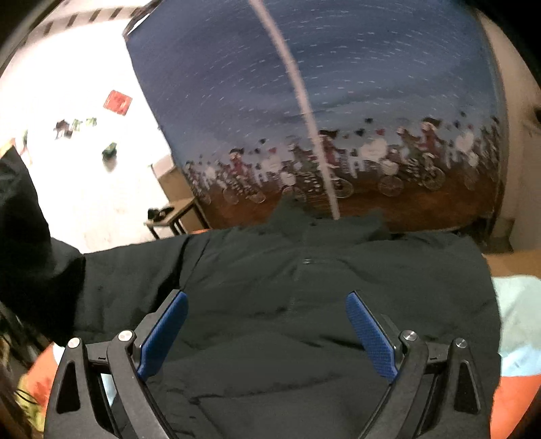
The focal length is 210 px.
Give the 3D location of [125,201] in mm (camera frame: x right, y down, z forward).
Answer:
(-1363, -311, 1645)

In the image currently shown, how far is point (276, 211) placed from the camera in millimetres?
405

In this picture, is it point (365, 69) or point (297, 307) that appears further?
point (365, 69)

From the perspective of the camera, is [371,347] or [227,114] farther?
[227,114]

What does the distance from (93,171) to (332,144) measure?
199.5 cm

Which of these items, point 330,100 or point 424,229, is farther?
point 424,229

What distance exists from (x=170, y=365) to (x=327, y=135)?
2.265ft

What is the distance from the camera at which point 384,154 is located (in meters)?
0.549

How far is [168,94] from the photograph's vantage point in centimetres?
68.7

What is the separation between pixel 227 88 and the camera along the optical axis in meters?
0.595

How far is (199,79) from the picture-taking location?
1.967 feet

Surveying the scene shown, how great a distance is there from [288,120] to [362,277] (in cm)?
55.4

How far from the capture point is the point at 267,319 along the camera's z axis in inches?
10.02

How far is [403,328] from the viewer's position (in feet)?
0.538

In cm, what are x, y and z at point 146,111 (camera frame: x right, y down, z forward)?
(-124.4, -125.3, 159.8)

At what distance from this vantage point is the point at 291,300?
26.9 cm

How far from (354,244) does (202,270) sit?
0.259m
